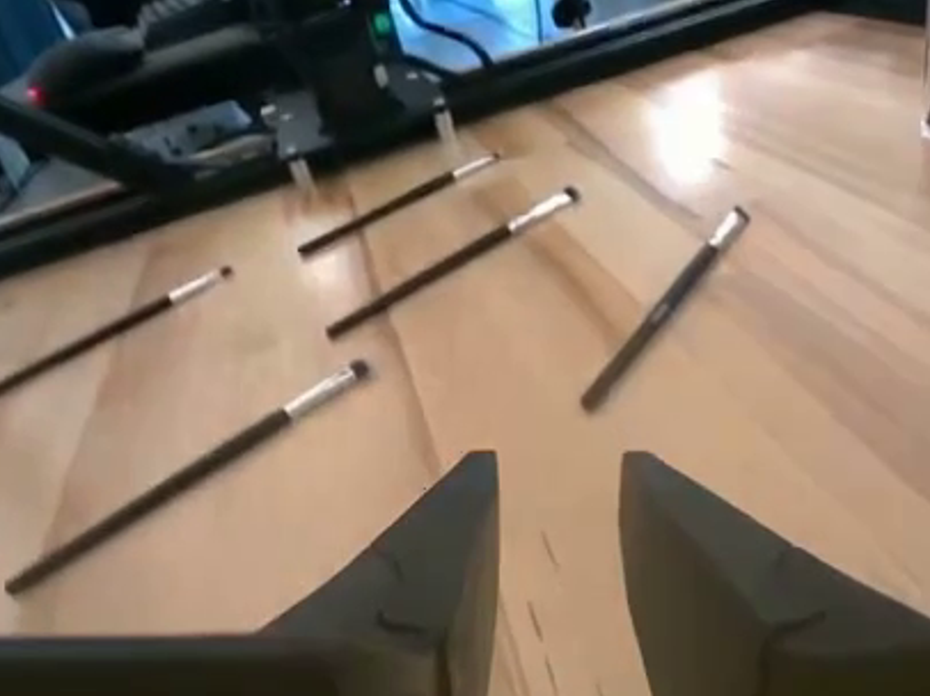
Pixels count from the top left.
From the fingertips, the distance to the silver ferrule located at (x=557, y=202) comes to 29.2 cm.
